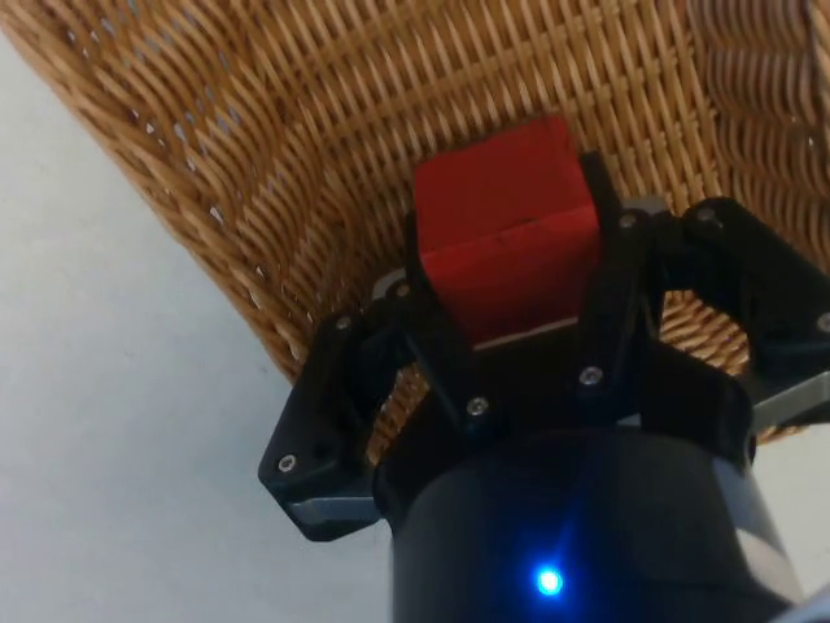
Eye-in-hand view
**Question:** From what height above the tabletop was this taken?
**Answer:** 25.1 centimeters

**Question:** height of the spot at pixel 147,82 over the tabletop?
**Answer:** 5.0 centimeters

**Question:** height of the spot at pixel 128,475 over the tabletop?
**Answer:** 0.0 centimeters

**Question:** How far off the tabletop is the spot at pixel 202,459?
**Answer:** 0.0 centimeters

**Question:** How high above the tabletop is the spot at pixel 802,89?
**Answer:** 5.5 centimeters

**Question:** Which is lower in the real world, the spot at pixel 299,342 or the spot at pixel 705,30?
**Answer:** the spot at pixel 705,30

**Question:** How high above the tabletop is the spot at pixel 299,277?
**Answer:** 4.7 centimeters

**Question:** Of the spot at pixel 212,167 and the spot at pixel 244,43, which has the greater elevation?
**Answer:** the spot at pixel 212,167

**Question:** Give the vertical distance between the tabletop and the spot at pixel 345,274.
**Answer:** 3.0 centimeters

